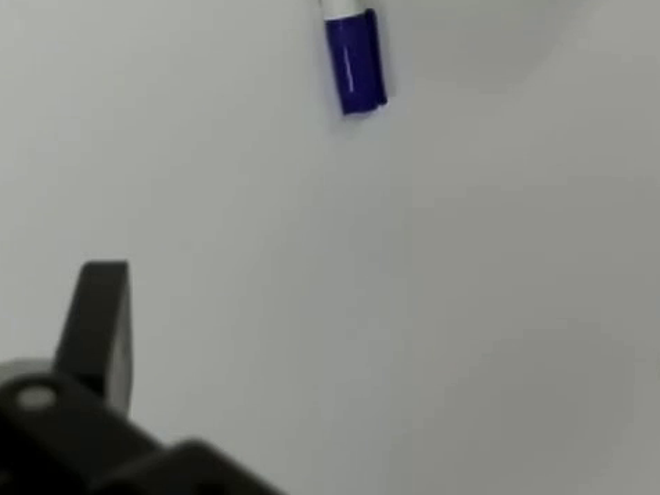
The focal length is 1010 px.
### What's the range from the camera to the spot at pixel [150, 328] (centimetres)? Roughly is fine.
About 42 centimetres.

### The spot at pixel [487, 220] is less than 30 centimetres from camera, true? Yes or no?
No.

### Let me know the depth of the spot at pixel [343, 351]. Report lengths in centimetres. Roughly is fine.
About 43 centimetres.

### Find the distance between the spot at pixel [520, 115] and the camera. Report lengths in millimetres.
About 417 millimetres.

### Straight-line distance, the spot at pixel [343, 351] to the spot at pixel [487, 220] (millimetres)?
About 81 millimetres.

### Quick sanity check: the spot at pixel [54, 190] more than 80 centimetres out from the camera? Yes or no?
No.

